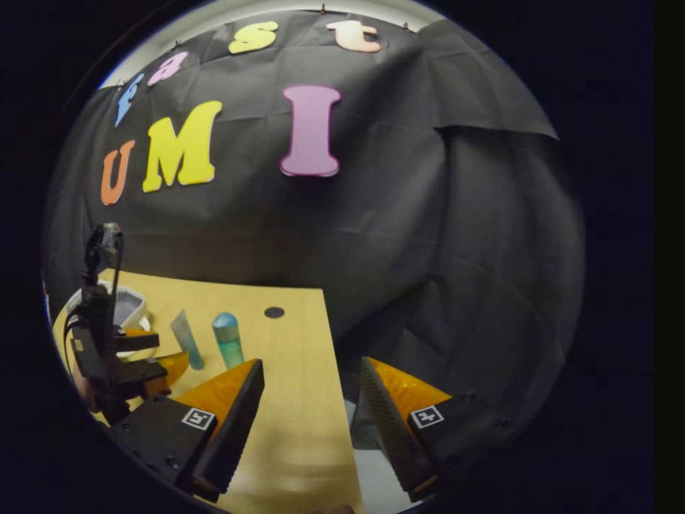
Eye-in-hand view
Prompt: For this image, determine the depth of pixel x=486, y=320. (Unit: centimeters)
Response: 62.4 centimeters

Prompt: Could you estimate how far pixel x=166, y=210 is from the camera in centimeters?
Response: 55.1 centimeters

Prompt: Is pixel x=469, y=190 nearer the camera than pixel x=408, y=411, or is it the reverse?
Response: pixel x=408, y=411

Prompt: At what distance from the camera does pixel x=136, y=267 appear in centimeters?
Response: 60.1 centimeters

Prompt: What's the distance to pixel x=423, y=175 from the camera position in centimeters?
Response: 67.7 centimeters

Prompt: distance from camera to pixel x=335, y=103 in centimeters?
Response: 50.8 centimeters

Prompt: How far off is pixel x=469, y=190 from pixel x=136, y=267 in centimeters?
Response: 128.4 centimeters

